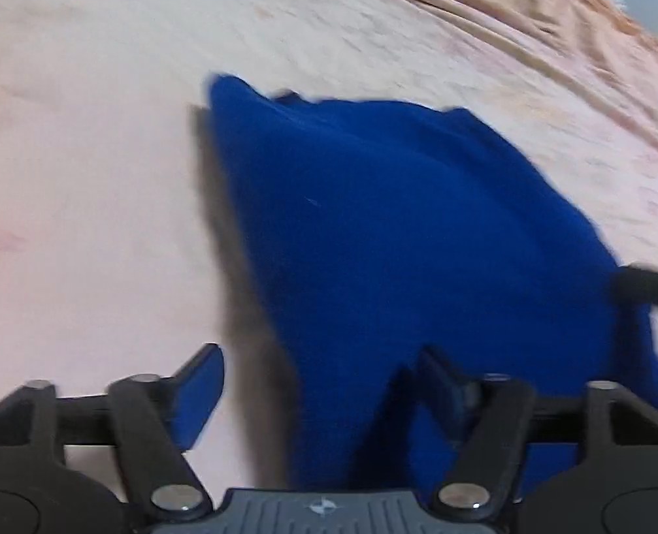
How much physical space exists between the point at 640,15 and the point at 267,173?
97.44 inches

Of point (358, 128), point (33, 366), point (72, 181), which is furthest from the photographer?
point (358, 128)

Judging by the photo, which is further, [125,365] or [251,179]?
[251,179]

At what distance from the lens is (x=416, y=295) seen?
18.8 cm

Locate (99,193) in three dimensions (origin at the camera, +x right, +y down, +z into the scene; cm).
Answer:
(-12.1, -3.7, 23.4)

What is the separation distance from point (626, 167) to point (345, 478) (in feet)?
1.574

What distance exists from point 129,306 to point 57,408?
0.386 feet

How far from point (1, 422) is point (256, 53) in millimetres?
368

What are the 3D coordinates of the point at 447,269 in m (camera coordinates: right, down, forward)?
(0.051, 0.001, 0.204)

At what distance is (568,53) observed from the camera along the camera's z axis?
63.0 centimetres

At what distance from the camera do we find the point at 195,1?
437mm

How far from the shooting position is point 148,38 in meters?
0.352

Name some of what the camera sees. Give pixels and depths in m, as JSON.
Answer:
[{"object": "blue garment", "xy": [393, 227], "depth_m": 0.206}, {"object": "wide bed", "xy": [1, 168], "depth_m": 0.223}]

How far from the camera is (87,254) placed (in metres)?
0.206

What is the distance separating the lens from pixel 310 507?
0.199ft

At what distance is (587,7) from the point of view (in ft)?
2.334

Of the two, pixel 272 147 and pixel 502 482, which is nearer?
pixel 502 482

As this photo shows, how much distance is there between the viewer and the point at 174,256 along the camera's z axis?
0.720 ft
